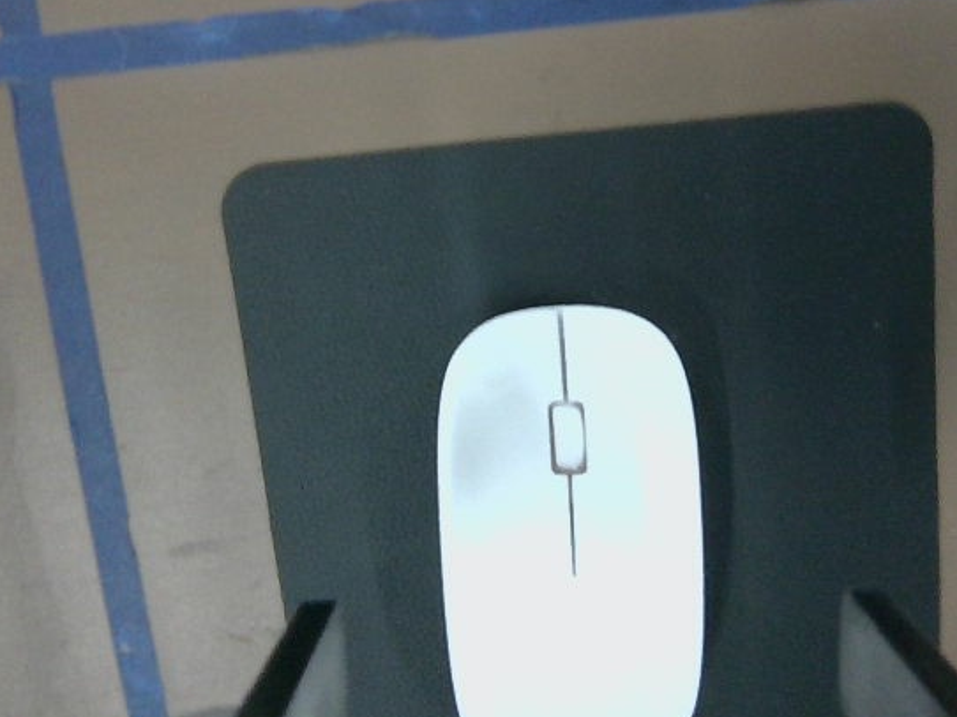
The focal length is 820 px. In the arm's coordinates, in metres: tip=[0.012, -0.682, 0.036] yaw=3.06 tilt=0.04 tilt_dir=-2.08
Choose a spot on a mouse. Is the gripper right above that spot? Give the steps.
Mouse: at (569, 514)
Where the gripper would land: (576, 563)
Gap right in the image ≈ -0.002 m
Gap up in the image ≈ 0.012 m
Image right, in the arm's axes = (cos(yaw), sin(yaw)) = (cos(3.06), sin(3.06)) = (-0.997, 0.082)
Image up, in the arm's axes = (-sin(yaw), cos(yaw)) = (-0.082, -0.997)
Move = gap right * image right + gap up * image up = -0.002 * (-0.997, 0.082) + 0.012 * (-0.082, -0.997) = (0.001, -0.012) m
Target = tip + move = (0.012, -0.682) + (0.001, -0.012) = (0.013, -0.694) m
Distance to move = sqrt(0.001^2 + (-0.012)^2) = 0.012 m
Lined up (within 0.02 m)? 0.012 < 0.02, so yes
